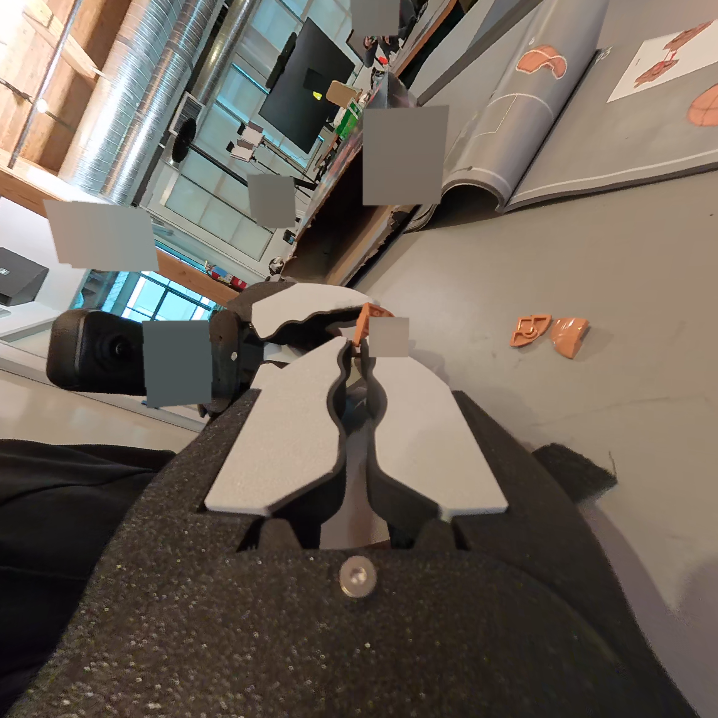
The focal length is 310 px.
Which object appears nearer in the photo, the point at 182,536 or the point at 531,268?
the point at 182,536

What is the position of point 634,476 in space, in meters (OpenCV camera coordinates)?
(0.087, 0.037, 0.098)

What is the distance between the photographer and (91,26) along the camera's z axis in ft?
10.97

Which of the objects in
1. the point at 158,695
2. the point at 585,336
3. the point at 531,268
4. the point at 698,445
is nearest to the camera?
the point at 158,695

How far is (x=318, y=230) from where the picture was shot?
0.60 meters

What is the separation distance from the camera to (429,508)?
6.4 cm

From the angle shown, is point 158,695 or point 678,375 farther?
point 678,375

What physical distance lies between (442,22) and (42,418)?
374.6 cm

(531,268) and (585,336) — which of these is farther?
(531,268)

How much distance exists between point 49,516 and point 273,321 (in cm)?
21.7

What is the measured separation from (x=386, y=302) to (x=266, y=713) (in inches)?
11.48

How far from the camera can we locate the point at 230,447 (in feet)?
0.25

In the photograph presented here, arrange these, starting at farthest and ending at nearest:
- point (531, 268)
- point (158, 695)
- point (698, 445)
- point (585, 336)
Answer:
point (531, 268) > point (585, 336) > point (698, 445) > point (158, 695)

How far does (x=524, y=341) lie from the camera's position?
152 mm

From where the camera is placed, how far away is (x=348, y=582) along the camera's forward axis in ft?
0.17

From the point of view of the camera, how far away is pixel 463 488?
0.07 metres

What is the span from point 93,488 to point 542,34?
1.476 feet

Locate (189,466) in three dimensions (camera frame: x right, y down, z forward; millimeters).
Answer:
(-39, 24, 71)

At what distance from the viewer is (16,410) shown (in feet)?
7.19

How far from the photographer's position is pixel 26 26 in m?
2.78

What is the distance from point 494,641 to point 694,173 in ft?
0.58

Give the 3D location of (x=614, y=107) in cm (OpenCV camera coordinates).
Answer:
(13.5, -13.3, 16.6)

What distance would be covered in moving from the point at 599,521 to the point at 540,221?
158mm
